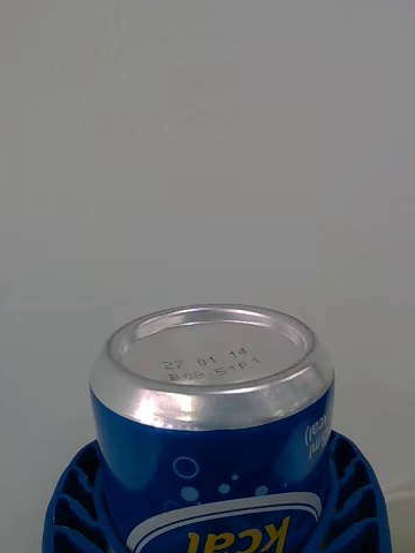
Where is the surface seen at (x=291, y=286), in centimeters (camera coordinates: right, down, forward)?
(4.8, 0.6, 25.9)

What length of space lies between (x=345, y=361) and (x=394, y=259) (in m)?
0.071

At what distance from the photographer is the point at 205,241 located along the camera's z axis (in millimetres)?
241

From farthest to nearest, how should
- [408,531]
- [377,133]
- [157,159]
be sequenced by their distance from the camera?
[408,531] → [377,133] → [157,159]

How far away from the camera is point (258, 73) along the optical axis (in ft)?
0.762

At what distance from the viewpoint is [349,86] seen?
25.0 cm

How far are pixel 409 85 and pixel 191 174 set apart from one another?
0.474 ft

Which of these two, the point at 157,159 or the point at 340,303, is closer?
the point at 157,159

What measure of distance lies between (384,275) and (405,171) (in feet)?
0.214

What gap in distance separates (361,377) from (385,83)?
0.588 feet

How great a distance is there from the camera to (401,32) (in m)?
0.257

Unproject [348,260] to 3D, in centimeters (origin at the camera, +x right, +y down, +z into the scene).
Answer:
(8.4, -0.9, 26.8)

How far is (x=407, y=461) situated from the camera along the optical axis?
1.072 feet

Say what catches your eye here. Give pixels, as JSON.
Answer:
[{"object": "can", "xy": [216, 437]}]

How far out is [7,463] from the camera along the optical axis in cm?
22.9

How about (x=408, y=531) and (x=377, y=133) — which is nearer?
(x=377, y=133)

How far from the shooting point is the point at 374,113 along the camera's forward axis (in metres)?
0.259

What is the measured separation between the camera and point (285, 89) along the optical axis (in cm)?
23.7
